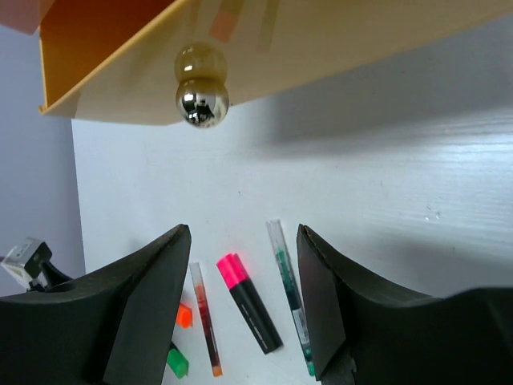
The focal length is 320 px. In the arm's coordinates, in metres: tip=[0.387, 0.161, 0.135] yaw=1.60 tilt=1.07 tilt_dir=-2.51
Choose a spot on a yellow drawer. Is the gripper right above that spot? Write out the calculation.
Yellow drawer: at (276, 51)
Going straight down, the gripper lands at: (365, 210)
Error right in the picture ≈ 0.031 m, ignoring height (the point only appears left of the landing spot because of the viewpoint)
Error up in the picture ≈ 0.072 m
Picture right, in the arm's axes = (cos(yaw), sin(yaw)) = (cos(1.60), sin(1.60)) = (-0.029, 1.000)
Picture up, in the arm's axes = (-sin(yaw), cos(yaw)) = (-1.000, -0.029)
Move = error right × picture right + error up × picture up = 0.031 × (-0.029, 1.000) + 0.072 × (-1.000, -0.029) = (-0.073, 0.029) m
New position = tip + move = (0.387, 0.161) + (-0.073, 0.029) = (0.314, 0.190) m
Distance to move = √((-0.073)² + 0.029²) = 0.079 m
Lined up (within 0.02 m)? 0.079 ≥ 0.02, so no
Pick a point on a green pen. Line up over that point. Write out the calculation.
Green pen: at (275, 230)
Going straight down, the gripper lands at: (365, 210)
Error right in the picture ≈ -0.090 m
Error up in the picture ≈ -0.027 m
Picture right, in the arm's axes = (cos(yaw), sin(yaw)) = (cos(1.60), sin(1.60)) = (-0.029, 1.000)
Picture up, in the arm's axes = (-sin(yaw), cos(yaw)) = (-1.000, -0.029)
Move = error right × picture right + error up × picture up = -0.090 × (-0.029, 1.000) + (-0.027) × (-1.000, -0.029) = (0.030, -0.089) m
New position = tip + move = (0.387, 0.161) + (0.030, -0.089) = (0.417, 0.072) m
Distance to move = √(0.030² + (-0.089)²) = 0.094 m
Already lined up (within 0.02 m)? 0.094 ≥ 0.02, so no
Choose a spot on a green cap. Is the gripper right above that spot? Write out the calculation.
Green cap: at (179, 364)
Going straight down, the gripper lands at: (365, 210)
Error right in the picture ≈ -0.265 m
Error up in the picture ≈ -0.243 m
Picture right, in the arm's axes = (cos(yaw), sin(yaw)) = (cos(1.60), sin(1.60)) = (-0.029, 1.000)
Picture up, in the arm's axes = (-sin(yaw), cos(yaw)) = (-1.000, -0.029)
Move = error right × picture right + error up × picture up = -0.265 × (-0.029, 1.000) + (-0.243) × (-1.000, -0.029) = (0.251, -0.258) m
New position = tip + move = (0.387, 0.161) + (0.251, -0.258) = (0.638, -0.097) m
Distance to move = √(0.251² + (-0.258)²) = 0.360 m
Lined up (within 0.02 m)? 0.360 ≥ 0.02, so no
